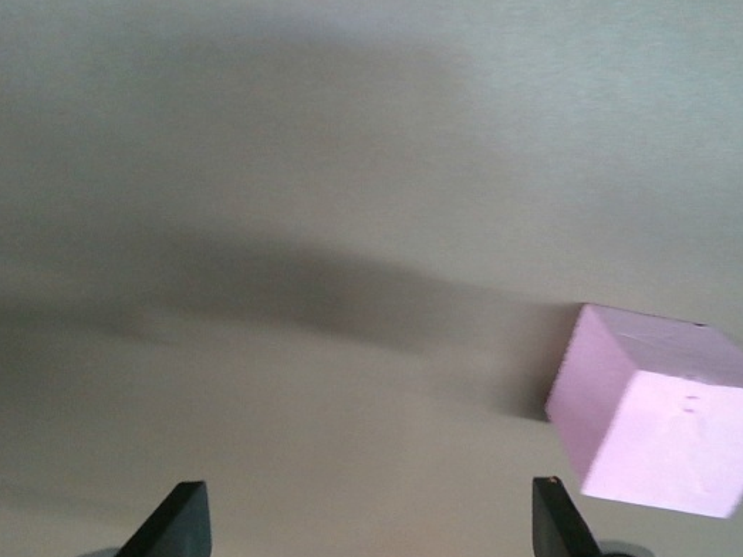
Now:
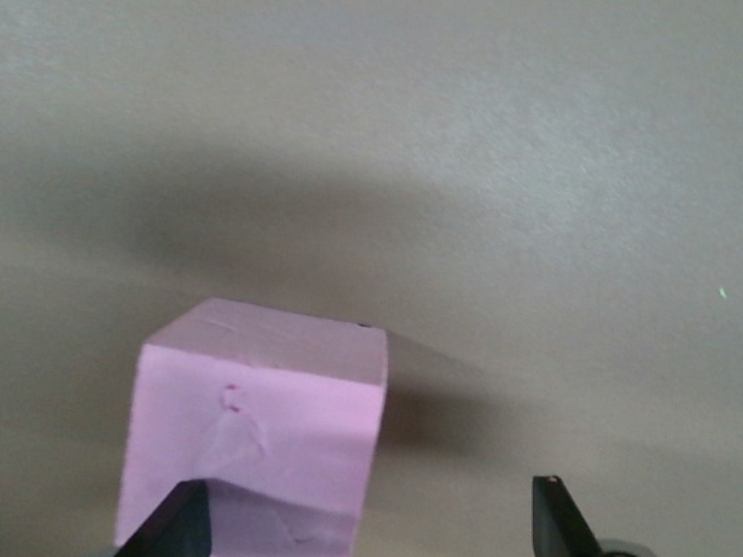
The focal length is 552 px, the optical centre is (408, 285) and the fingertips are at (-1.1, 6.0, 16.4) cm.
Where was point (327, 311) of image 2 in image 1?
[668, 312]
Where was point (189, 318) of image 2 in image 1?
[611, 334]
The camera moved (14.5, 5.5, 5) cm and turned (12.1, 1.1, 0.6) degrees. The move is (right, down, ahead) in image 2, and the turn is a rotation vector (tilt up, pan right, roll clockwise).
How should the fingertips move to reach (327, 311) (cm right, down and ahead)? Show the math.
Match in image 1: (668, 312)
Lens distortion: small
Corrected for the turn = (668, 312) rotated by (-12.1, -1.1, -0.6) degrees = (664, 428)
Parallax in x = 664 - 327 = 337 px
Pixels from centre = 664 - 408 = 256 px
Depth = (focal length × move right - pixels from centre × move ahead) / parallax = (552 × 14.5 - 256 × 5) / 337 = (8004 - 1280) / 337 = 6724 / 337 = 20.0 cm
Right of the camera = (x - centre x) × depth / focal length = (327 - 408) × 20.0 / 552 = -2.9 cm
Down from the camera = (y - centre y) × depth / focal length = (311 - 285) × 20.0 / 552 = 0.9 cm
Offset = (right, down, depth) - fingertips = (-2.9, 0.9, 20.0) - (-1.1, 6.0, 16.4) = (-1.8, -5.1, 3.6) cm
Between the fingers? no
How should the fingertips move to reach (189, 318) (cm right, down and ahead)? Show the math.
Match in image 1: (611, 334)
Lens distortion: small
Corrected for the turn = (611, 334) rotated by (-12.1, -1.1, -0.6) degrees = (608, 453)
Parallax in x = 608 - 189 = 419 px
Pixels from centre = 608 - 408 = 200 px
Depth = (focal length × move right - pixels from centre × move ahead) / parallax = (552 × 14.5 - 200 × 5) / 419 = (8004 - 1000) / 419 = 7004 / 419 = 16.7 cm
Right of the camera = (x - centre x) × depth / focal length = (189 - 408) × 16.7 / 552 = -6.6 cm
Down from the camera = (y - centre y) × depth / focal length = (318 - 285) × 16.7 / 552 = 1.0 cm
Offset = (right, down, depth) - fingertips = (-6.6, 1.0, 16.7) - (-1.1, 6.0, 16.4) = (-5.5, -5.0, 0.3) cm
Between the fingers? no
